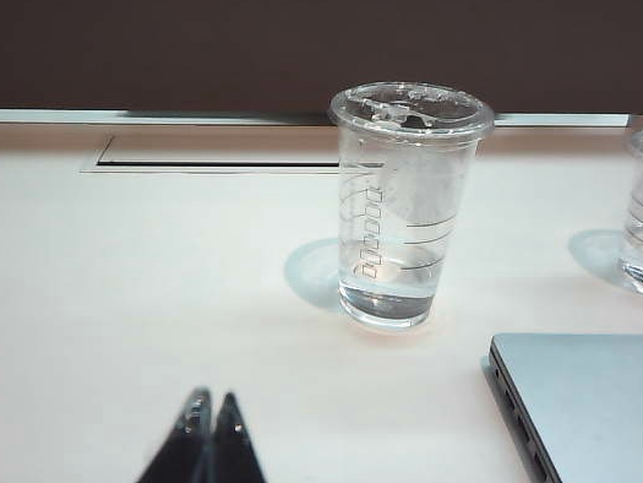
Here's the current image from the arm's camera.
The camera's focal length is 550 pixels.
> Is the coffee cup on the left or right of the gripper as seen in the photo?
A) right B) left
A
> How far should I advance the hand so its fingertips are level with the coffee cup?
A) 2.6 inches B) 8.7 inches C) 3.9 inches D) 5.8 inches
B
